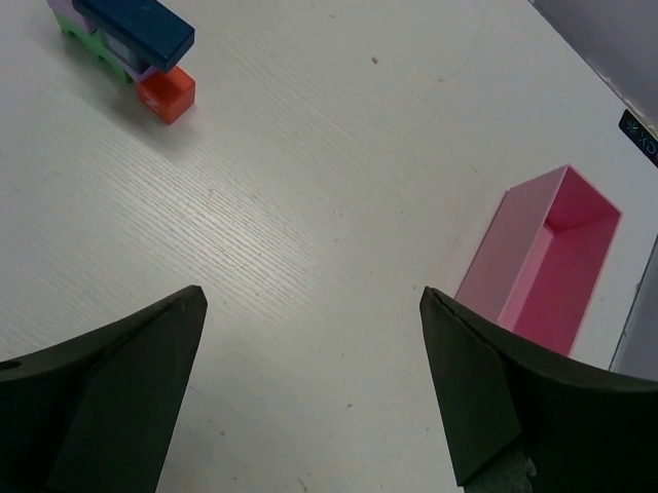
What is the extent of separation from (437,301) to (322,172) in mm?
232

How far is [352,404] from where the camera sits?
1.057 ft

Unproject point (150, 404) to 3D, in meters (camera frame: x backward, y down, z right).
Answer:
(-0.107, 0.041, -0.048)

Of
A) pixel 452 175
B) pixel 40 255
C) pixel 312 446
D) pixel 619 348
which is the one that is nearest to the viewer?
pixel 40 255

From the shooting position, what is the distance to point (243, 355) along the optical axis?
11.82 inches

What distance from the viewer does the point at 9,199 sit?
26.6 centimetres

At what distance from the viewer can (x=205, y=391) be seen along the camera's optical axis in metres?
0.288

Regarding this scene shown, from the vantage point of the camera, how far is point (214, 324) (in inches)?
11.69

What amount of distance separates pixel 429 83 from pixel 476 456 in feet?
1.236

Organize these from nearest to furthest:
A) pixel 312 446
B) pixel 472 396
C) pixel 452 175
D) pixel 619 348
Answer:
pixel 472 396 → pixel 312 446 → pixel 452 175 → pixel 619 348

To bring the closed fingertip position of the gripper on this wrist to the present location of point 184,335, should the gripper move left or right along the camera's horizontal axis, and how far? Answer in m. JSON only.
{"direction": "left", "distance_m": 0.041}

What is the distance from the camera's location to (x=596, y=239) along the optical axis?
364 millimetres

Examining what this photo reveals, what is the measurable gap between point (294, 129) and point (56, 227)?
193 millimetres

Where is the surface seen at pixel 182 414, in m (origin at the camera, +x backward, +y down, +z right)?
(-0.280, 0.114, -0.103)

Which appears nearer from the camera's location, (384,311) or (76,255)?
(76,255)

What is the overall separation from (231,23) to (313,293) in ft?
0.782

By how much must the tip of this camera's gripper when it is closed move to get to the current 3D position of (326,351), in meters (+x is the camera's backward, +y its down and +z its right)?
(-0.172, 0.063, 0.004)

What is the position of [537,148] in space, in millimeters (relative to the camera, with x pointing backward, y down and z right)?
(-434, -113, 226)

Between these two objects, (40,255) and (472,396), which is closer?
(472,396)

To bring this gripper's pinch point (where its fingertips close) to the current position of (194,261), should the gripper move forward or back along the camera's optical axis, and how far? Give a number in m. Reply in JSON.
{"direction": "forward", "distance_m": 0.150}

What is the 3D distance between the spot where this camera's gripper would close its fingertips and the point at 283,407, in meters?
0.187

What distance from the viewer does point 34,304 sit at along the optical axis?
0.261 meters

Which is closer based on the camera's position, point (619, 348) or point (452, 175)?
point (452, 175)

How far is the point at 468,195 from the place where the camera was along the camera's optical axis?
39.3 centimetres

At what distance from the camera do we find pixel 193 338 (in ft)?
0.462

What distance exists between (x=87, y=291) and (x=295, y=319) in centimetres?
14.8

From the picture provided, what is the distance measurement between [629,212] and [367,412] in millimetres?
396
